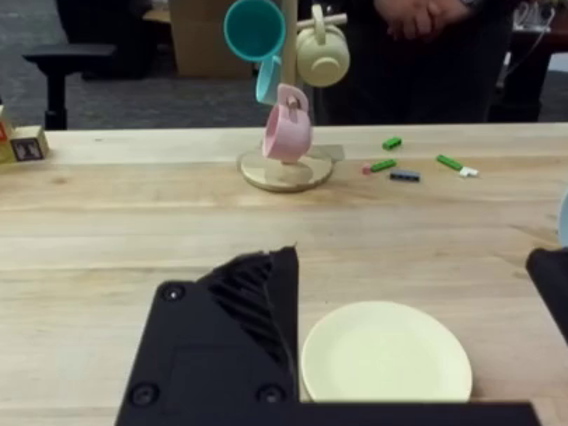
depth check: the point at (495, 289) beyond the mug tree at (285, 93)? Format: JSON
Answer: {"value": false}
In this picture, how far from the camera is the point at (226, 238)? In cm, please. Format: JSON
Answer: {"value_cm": 47.7}
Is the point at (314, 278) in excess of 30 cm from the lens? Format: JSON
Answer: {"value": true}
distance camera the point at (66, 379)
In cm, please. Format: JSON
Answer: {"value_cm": 35.5}
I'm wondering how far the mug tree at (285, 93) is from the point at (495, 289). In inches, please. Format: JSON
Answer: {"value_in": 10.4}
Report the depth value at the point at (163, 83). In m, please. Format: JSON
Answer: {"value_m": 3.171}
